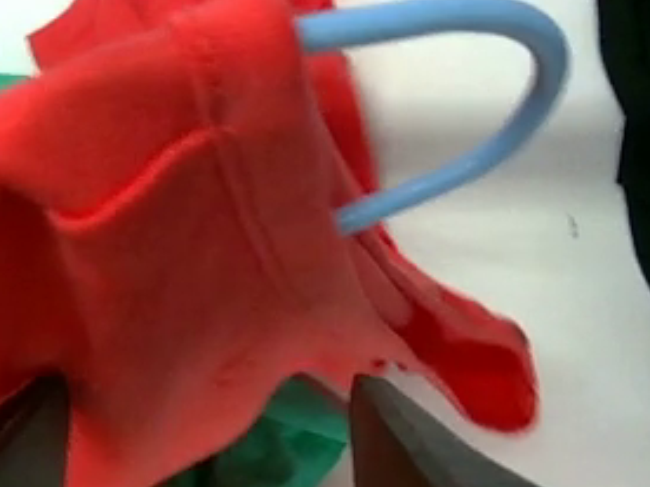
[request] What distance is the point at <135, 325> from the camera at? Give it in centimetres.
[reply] Approximately 14.6 cm
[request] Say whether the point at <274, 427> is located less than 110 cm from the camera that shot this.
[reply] Yes
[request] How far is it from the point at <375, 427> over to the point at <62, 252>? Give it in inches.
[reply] Approximately 2.0 in
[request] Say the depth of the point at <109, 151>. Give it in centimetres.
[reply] Approximately 12.5 cm
